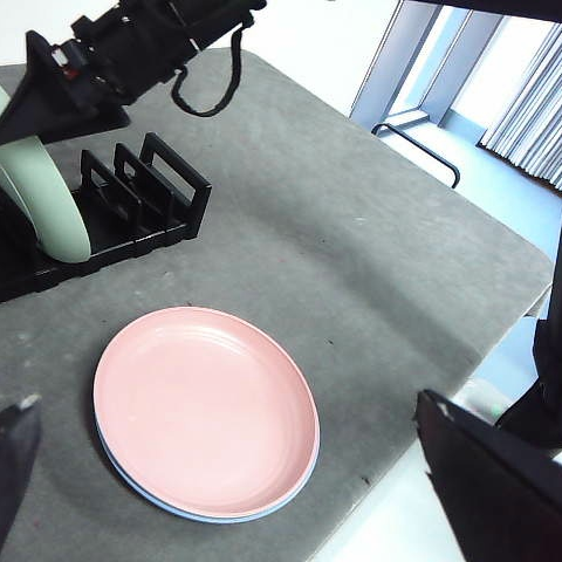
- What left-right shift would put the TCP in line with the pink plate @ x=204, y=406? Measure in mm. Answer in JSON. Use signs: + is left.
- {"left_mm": 25}
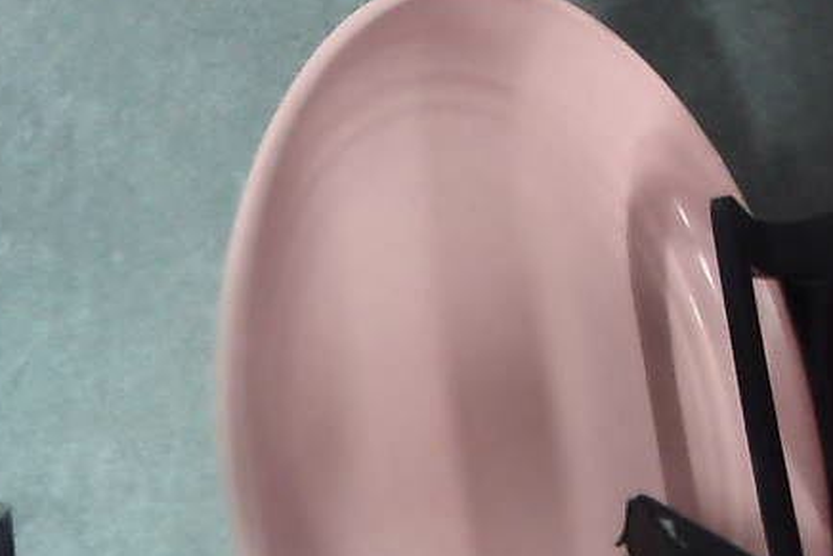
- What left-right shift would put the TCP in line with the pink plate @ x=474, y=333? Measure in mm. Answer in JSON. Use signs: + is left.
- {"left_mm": -36}
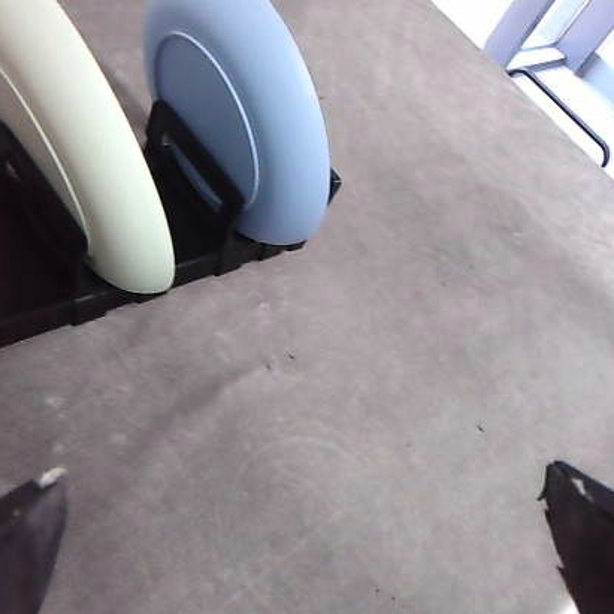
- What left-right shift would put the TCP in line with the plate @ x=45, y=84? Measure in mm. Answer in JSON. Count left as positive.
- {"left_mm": 119}
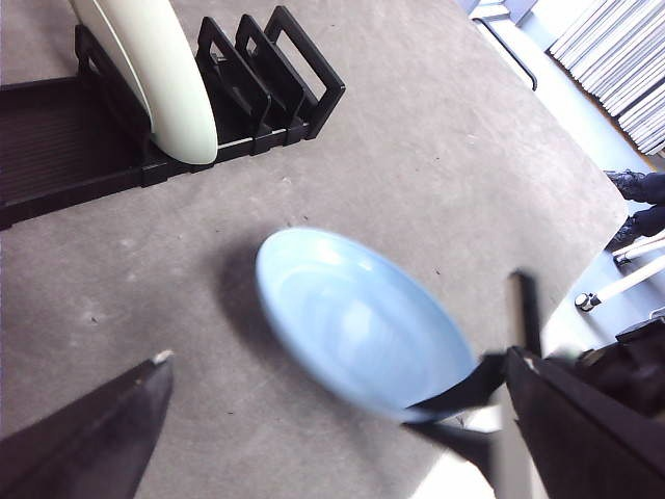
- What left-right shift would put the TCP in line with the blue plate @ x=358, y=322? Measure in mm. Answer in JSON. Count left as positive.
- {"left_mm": -16}
